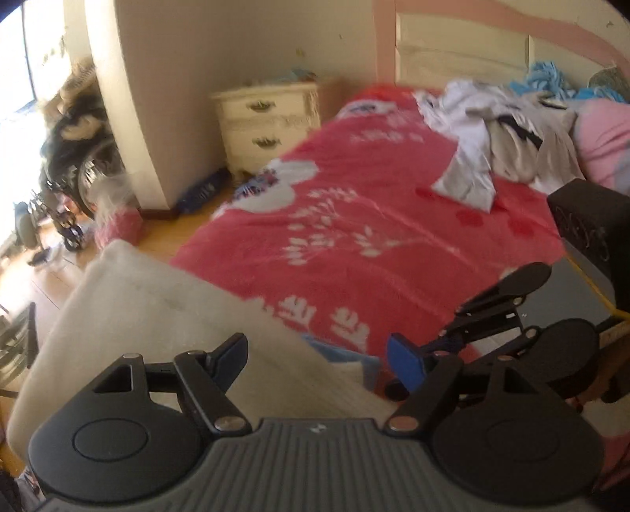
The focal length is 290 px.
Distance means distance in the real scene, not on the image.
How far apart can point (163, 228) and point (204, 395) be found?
1.486 m

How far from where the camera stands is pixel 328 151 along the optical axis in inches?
23.05

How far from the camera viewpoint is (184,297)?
7.75 inches

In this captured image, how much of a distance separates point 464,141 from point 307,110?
75.4 centimetres

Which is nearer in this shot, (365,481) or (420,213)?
(365,481)

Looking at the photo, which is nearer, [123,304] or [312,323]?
[123,304]

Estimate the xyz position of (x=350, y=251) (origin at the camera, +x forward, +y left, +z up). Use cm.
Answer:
(34.9, -3.8, 2.2)

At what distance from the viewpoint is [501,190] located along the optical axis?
453 millimetres

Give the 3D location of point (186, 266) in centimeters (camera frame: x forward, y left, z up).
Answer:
(36.0, 17.0, 0.6)

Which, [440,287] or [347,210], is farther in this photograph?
[347,210]

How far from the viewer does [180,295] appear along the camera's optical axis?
19.8 cm

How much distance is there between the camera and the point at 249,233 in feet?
1.276

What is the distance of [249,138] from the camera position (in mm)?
1304

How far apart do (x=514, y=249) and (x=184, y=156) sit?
1458mm

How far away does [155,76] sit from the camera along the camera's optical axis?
999 millimetres

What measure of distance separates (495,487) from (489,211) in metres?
0.459

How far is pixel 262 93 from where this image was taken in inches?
44.09

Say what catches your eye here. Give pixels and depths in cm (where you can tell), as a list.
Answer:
- cream nightstand (267,126): 122.4 cm
- pink headboard (491,23)
- red floral blanket (393,220): 39.5 cm
